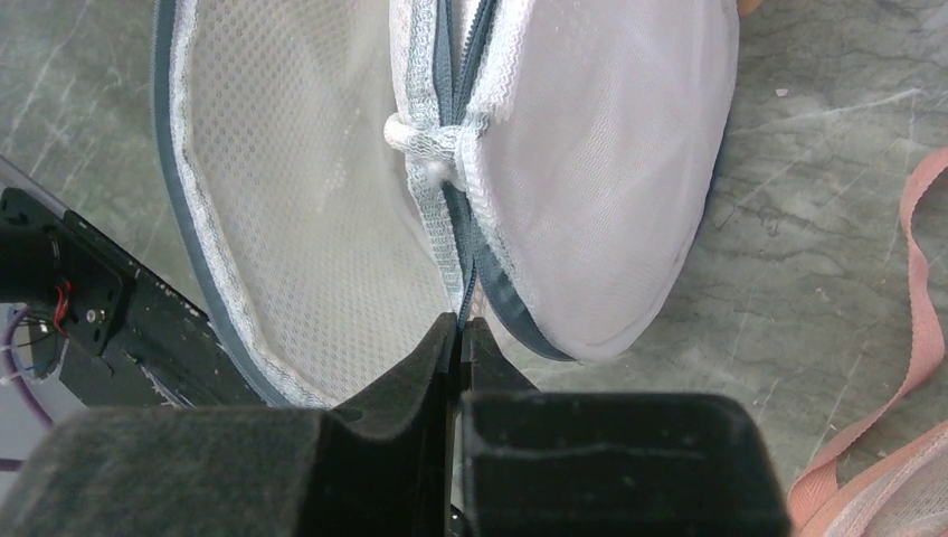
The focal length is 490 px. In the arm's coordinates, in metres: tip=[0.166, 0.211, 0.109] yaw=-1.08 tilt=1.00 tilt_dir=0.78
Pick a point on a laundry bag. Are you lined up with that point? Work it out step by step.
Laundry bag: pixel (433, 153)
Spot straight below the gripper: (554, 317)
Error right in the picture ≈ 0.012 m, after correcting for the viewing angle (in raw pixels, the point is left of the landing spot)
Error up in the picture ≈ 0.041 m
Picture right, in the arm's axes = (cos(yaw), sin(yaw)) = (cos(-1.08), sin(-1.08)) = (0.471, -0.882)
Picture up, in the arm's axes = (-sin(yaw), cos(yaw)) = (0.882, 0.471)
Move = error right * picture right + error up * picture up = 0.012 * (0.471, -0.882) + 0.041 * (0.882, 0.471) = (0.042, 0.009) m
Target = tip + move = (0.166, 0.211) + (0.042, 0.009) = (0.208, 0.220) m
Distance to move = sqrt(0.042^2 + 0.009^2) = 0.043 m
Lined up (within 0.02 m)? 0.043 >= 0.02, so no
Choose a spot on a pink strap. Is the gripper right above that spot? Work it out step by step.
Pink strap: pixel (814, 487)
Spot straight below the gripper: (554, 317)
Error right in the picture ≈ 0.107 m
Error up in the picture ≈ -0.066 m
Picture right, in the arm's axes = (cos(yaw), sin(yaw)) = (cos(-1.08), sin(-1.08)) = (0.471, -0.882)
Picture up, in the arm's axes = (-sin(yaw), cos(yaw)) = (0.882, 0.471)
Move = error right * picture right + error up * picture up = 0.107 * (0.471, -0.882) + (-0.066) * (0.882, 0.471) = (-0.008, -0.125) m
Target = tip + move = (0.166, 0.211) + (-0.008, -0.125) = (0.158, 0.086) m
Distance to move = sqrt((-0.008)^2 + (-0.125)^2) = 0.125 m
Lined up (within 0.02 m)? 0.125 >= 0.02, so no
